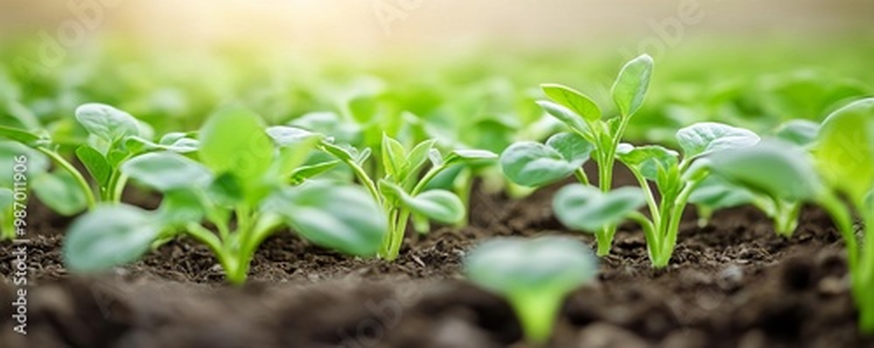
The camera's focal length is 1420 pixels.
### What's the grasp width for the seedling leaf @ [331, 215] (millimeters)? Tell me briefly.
Close to 16 mm.

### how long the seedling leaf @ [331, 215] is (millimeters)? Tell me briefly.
32 mm end to end.

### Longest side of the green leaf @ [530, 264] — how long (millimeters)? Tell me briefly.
It comes to about 32 mm.

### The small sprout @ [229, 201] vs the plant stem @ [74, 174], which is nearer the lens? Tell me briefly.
The small sprout.

